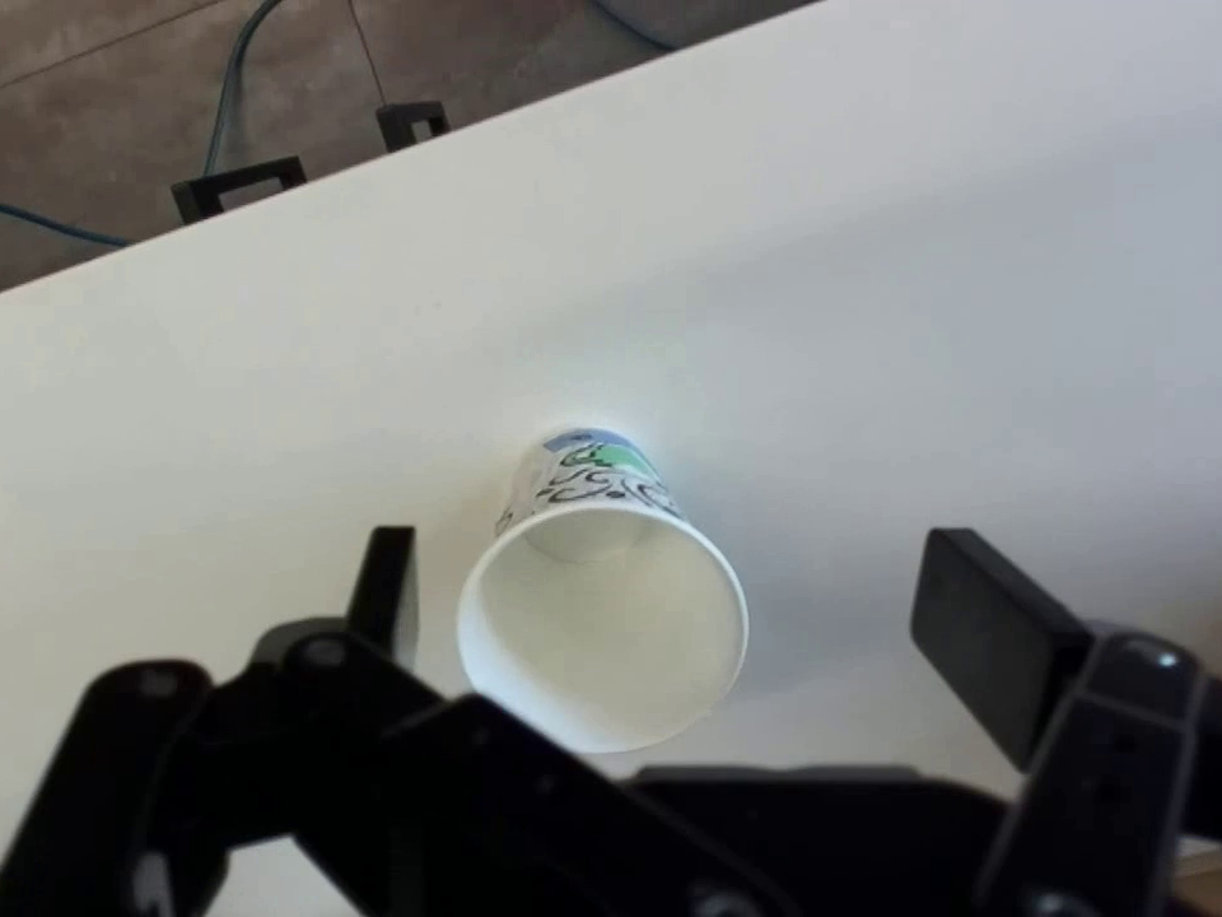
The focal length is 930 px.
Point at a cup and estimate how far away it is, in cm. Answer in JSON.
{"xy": [603, 609], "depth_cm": 35.9}
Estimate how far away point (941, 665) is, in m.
0.15
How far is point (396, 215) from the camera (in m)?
0.35
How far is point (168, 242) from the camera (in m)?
0.36
